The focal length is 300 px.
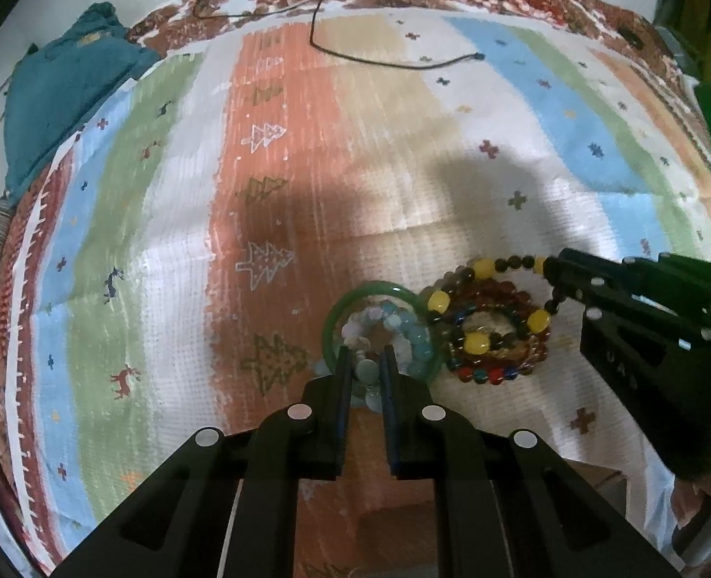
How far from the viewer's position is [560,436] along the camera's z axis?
0.147 metres

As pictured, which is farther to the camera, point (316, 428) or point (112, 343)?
point (112, 343)

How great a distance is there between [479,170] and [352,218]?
0.110 m

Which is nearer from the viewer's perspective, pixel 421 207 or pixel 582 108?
pixel 421 207

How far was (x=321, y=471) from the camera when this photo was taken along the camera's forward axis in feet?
0.215

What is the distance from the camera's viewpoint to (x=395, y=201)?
0.205 m

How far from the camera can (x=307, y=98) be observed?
0.248 metres

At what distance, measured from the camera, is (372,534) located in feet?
0.445

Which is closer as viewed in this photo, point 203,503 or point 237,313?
point 203,503

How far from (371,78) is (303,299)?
239mm

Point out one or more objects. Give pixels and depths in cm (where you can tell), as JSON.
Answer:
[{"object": "striped patterned rug", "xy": [283, 167], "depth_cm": 22.0}, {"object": "teal cushion", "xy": [64, 89]}, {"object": "loose black cable", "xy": [381, 63]}]

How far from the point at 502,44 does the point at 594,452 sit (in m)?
0.500

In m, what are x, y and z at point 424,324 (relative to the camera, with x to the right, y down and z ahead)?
(0.042, 0.021, 0.175)

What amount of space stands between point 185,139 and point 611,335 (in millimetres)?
355

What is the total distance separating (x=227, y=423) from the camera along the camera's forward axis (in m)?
0.158

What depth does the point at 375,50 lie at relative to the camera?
0.275 metres

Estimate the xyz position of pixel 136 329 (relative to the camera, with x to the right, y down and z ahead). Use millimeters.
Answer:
(-168, 31, 182)

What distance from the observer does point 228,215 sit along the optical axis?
0.206 m
